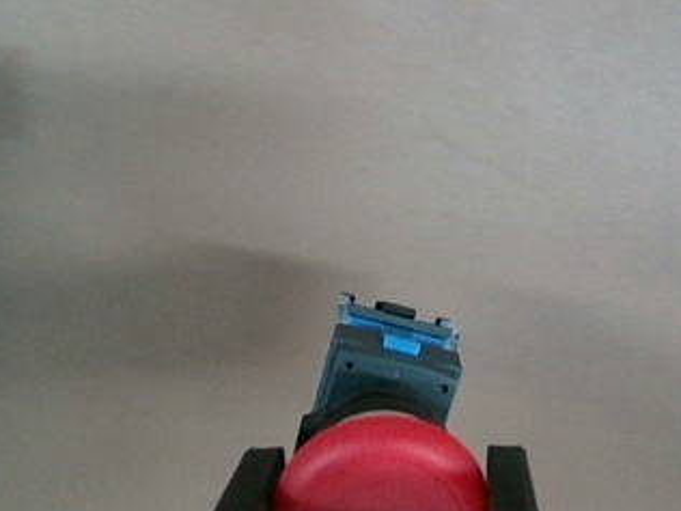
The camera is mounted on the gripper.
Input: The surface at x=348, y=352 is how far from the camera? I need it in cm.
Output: The depth is 17.9 centimeters.
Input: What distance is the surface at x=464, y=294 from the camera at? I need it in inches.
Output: 11.4 inches.
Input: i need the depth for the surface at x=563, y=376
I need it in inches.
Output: Looks like 11.7 inches.
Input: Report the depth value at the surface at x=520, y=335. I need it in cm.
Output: About 29.3 centimeters.
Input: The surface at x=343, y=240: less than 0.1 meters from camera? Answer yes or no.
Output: No.
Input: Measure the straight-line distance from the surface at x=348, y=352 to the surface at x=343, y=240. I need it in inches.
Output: Roughly 4.3 inches.
